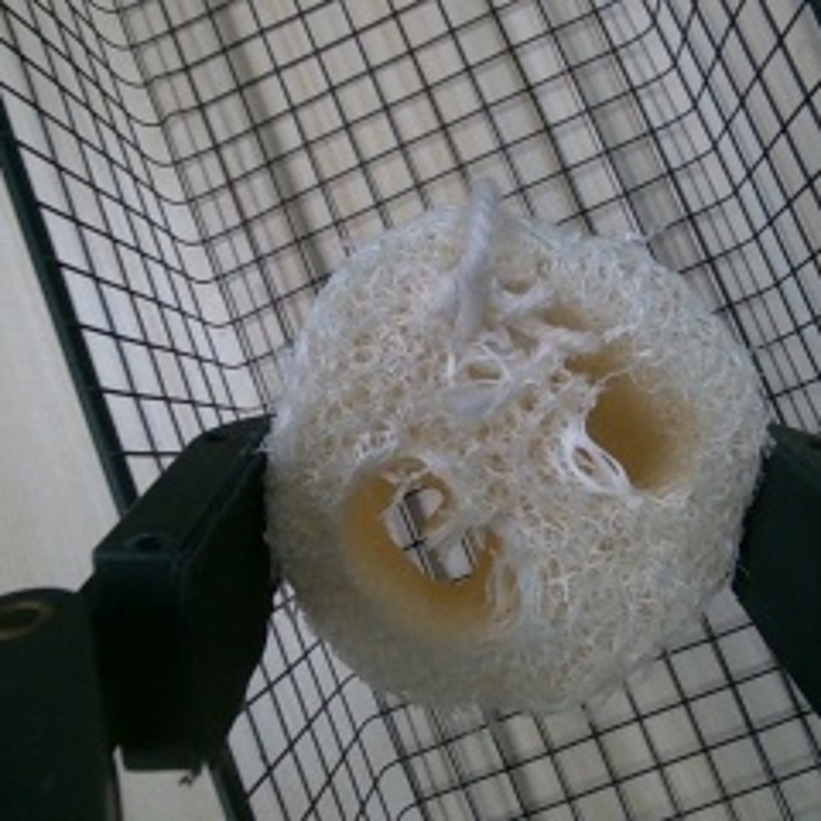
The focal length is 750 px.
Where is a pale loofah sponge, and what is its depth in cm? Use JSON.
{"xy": [521, 419], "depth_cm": 7.3}
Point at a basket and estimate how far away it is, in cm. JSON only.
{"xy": [224, 135], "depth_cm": 22.0}
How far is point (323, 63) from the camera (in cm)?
21.6
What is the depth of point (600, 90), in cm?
20.6
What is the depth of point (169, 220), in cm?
22.1
